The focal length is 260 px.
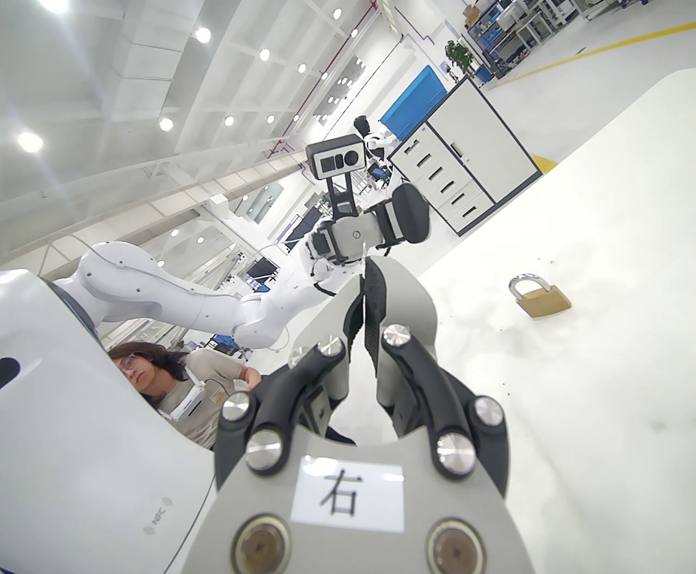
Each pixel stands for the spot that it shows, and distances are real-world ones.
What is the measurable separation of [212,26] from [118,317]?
425.2 centimetres

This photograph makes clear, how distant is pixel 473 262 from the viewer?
1.595ft

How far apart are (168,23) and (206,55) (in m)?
0.684

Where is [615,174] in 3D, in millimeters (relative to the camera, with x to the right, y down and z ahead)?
(359, -135, 325)

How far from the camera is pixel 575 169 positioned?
1.334 feet

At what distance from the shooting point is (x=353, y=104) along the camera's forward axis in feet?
18.431

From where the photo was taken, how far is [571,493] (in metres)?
0.169

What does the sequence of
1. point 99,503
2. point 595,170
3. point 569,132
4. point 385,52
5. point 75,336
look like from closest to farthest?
point 99,503 → point 75,336 → point 595,170 → point 569,132 → point 385,52

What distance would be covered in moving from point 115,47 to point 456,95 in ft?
11.108

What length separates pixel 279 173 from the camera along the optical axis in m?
5.895

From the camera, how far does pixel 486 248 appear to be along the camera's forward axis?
0.481 m

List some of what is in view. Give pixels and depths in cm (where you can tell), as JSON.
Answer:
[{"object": "key", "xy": [364, 254]}, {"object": "padlock", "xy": [538, 297], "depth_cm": 27.9}]

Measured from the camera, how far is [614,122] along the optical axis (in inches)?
15.47

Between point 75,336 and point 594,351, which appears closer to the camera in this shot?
point 594,351

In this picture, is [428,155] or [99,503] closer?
[99,503]

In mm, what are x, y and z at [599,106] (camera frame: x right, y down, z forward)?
(1771, -1192, 1685)

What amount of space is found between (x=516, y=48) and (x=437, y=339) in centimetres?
616.2

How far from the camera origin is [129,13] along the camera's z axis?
2215 millimetres
